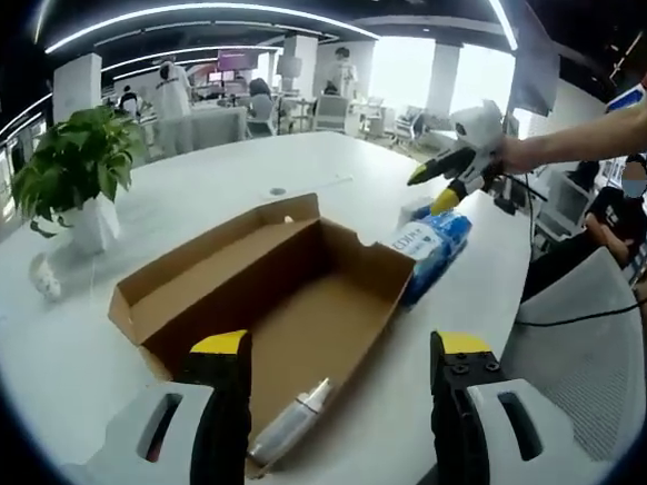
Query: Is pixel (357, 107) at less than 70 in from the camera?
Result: no
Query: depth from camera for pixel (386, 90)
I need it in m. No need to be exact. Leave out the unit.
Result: 4.26
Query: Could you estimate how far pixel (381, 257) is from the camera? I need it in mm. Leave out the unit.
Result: 306
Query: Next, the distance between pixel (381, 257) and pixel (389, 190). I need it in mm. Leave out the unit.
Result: 401
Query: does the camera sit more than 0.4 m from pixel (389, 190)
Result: yes
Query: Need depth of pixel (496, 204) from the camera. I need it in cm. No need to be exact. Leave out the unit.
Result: 68
